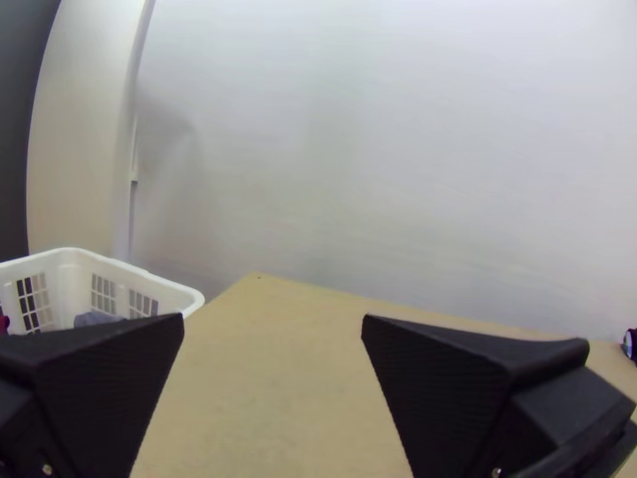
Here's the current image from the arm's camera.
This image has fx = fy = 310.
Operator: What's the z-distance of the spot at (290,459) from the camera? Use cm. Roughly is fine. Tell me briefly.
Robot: The depth of the spot at (290,459) is 20 centimeters.
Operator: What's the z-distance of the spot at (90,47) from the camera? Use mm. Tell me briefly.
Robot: The range from the camera to the spot at (90,47) is 573 millimeters.
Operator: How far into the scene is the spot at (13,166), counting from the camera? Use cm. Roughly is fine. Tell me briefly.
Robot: The estimated depth of the spot at (13,166) from the camera is 64 centimeters.
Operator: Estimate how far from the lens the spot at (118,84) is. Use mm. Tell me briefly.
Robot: The camera is separated from the spot at (118,84) by 589 millimeters.
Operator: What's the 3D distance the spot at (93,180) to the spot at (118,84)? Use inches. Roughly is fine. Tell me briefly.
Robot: The spot at (118,84) lies at a distance from the spot at (93,180) of about 11 inches.
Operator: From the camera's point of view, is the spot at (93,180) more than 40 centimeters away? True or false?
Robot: true
